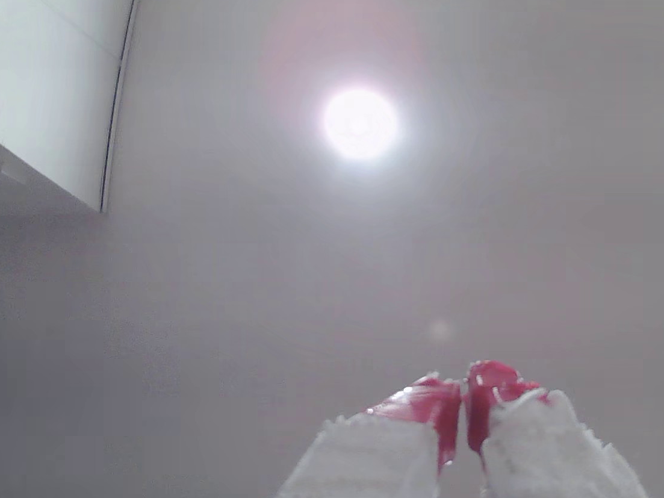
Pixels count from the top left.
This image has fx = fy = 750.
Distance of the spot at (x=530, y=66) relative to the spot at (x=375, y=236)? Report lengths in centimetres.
around 33.5 cm
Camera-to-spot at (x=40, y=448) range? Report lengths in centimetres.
around 101.6 cm
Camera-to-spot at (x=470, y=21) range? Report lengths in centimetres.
around 104.3 cm
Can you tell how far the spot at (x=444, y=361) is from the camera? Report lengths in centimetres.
around 96.4 cm
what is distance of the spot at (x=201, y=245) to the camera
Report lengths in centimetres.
around 103.4 cm
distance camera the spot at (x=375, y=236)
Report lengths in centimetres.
around 100.4 cm
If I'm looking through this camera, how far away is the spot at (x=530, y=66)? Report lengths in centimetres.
around 102.0 cm
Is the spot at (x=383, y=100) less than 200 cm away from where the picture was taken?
yes
